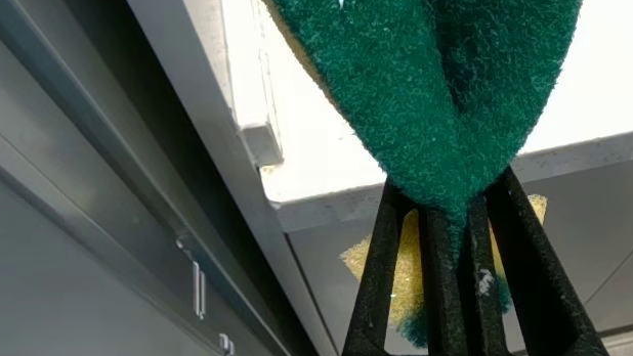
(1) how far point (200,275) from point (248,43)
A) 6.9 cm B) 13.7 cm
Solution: B)
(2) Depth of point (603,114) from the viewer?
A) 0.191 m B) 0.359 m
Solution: B)
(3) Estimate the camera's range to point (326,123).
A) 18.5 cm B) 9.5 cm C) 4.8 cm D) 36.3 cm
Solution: D)
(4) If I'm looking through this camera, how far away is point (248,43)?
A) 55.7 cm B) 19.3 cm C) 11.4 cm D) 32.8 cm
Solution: D)
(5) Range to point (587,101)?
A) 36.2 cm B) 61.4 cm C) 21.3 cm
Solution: A)
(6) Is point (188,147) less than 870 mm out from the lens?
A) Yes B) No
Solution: A)
